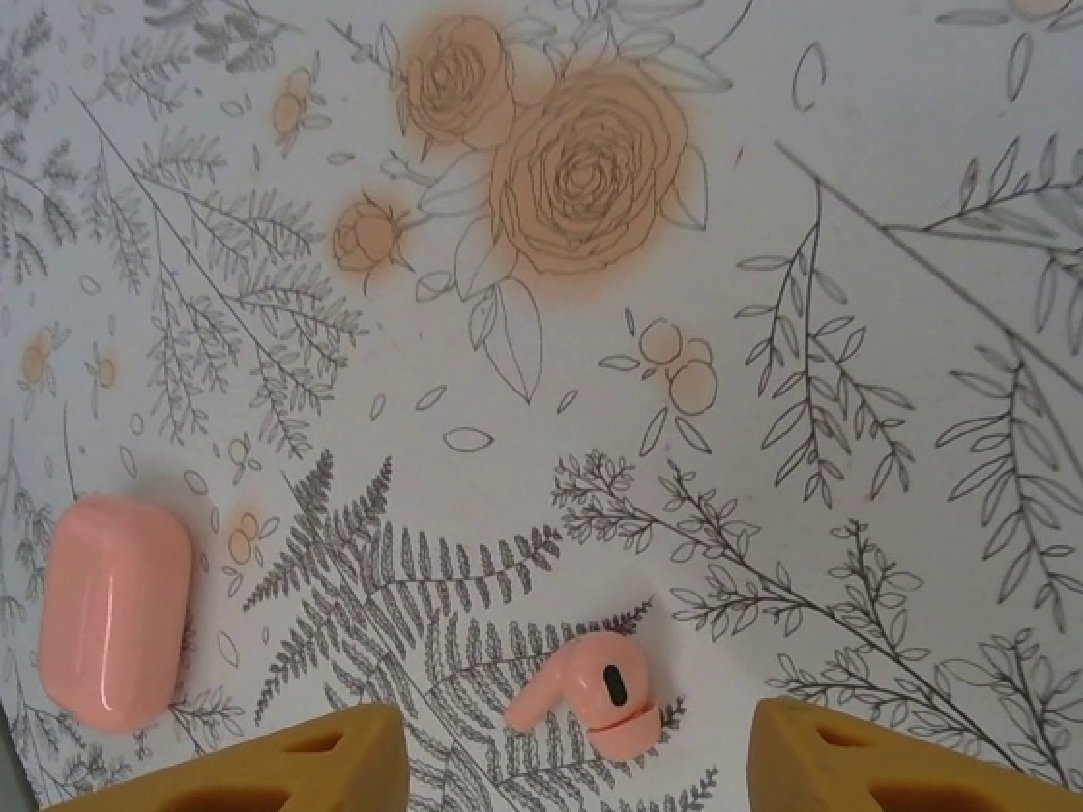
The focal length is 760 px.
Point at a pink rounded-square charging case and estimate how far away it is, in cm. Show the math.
Position in the image: (118, 559)
Edges: (97, 727), (128, 499)
Apparent size = √((128 − 97)² + (727 − 499)²) = 230 px
True size ≈ 5.9 cm
Depth = focal length × true size ÷ apparent size = 760 × 5.9 ÷ 230 = 19.5 cm
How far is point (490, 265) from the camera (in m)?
0.157
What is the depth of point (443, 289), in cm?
16.3
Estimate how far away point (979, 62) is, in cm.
11.4
